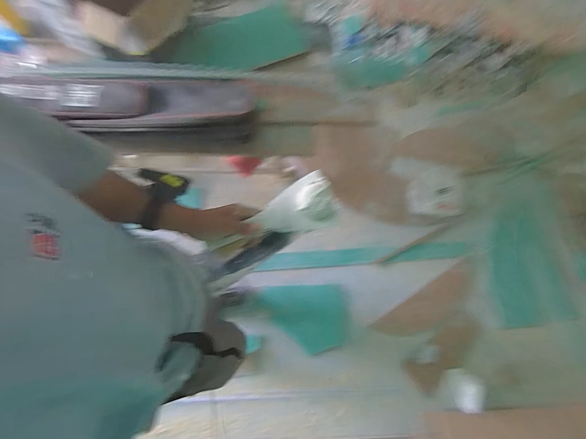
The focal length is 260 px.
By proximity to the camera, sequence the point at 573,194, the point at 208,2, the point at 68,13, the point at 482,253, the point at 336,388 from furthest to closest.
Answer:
the point at 573,194
the point at 482,253
the point at 336,388
the point at 208,2
the point at 68,13

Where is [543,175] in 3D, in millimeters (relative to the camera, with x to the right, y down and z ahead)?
(1553, -277, 1609)

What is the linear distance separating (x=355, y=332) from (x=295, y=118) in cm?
108.9

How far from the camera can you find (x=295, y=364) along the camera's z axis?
125.8 centimetres

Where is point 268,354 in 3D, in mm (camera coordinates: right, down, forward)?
(-120, 660, 1260)

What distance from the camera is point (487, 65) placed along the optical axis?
1720 mm

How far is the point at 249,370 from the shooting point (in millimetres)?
1239

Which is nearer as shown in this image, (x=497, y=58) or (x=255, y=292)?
(x=255, y=292)

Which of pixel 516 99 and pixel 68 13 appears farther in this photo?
pixel 516 99

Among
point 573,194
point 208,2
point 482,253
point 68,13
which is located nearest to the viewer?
point 68,13

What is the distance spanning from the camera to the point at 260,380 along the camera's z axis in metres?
1.242

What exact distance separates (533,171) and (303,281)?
5.202ft

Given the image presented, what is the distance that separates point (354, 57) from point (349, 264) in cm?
145.1

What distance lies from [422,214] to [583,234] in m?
0.996

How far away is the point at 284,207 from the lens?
1.324 ft

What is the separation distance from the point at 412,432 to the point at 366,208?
111.1 centimetres

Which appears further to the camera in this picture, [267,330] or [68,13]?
[267,330]

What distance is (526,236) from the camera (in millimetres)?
1544

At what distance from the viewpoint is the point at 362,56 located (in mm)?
1805

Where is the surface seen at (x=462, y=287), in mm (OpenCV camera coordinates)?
(915, 366, 1397)

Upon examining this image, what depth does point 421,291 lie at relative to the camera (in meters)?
1.385

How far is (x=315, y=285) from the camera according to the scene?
1373 mm

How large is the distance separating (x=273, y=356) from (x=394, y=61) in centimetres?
196.2
